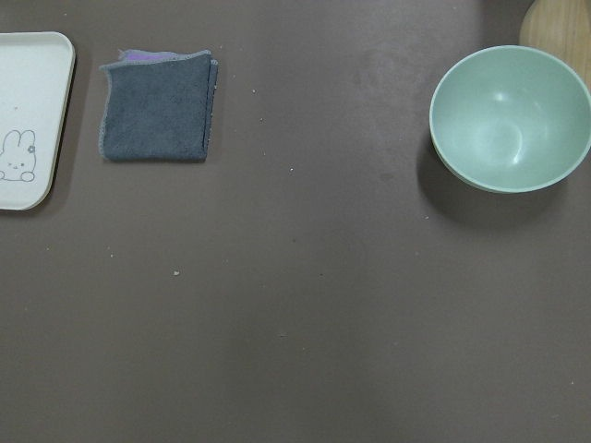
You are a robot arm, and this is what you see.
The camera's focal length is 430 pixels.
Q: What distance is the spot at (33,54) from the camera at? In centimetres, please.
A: 52.6 centimetres, roughly.
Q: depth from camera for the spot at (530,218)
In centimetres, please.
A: Maybe 39.9 centimetres.
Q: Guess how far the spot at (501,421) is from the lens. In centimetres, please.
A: Approximately 37.2 centimetres.
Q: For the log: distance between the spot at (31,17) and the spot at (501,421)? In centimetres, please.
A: It comes to 69.7 centimetres.
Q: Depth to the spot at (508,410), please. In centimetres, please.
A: The camera is 37.3 centimetres from the spot at (508,410).
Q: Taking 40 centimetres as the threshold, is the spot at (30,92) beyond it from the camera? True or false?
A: true
